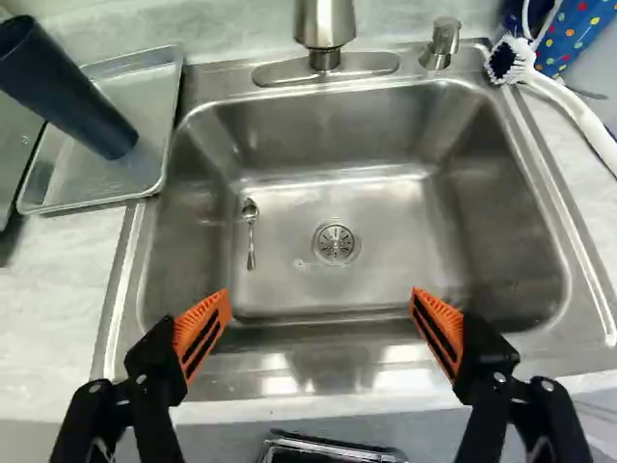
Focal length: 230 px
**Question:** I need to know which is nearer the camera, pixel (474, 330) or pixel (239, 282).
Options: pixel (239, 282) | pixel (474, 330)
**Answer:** pixel (474, 330)

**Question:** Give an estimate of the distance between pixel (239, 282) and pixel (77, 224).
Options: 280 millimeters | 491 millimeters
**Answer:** 280 millimeters

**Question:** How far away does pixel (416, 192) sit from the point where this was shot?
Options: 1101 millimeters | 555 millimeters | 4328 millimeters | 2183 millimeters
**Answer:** 555 millimeters

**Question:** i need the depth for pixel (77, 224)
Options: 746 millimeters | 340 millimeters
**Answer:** 340 millimeters

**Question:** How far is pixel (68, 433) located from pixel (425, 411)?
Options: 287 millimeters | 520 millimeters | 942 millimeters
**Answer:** 287 millimeters

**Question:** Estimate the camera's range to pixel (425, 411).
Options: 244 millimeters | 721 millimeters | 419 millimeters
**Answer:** 244 millimeters

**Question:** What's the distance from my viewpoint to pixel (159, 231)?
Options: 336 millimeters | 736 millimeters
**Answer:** 336 millimeters

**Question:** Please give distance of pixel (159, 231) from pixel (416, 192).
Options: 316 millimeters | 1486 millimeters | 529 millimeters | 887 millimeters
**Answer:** 529 millimeters

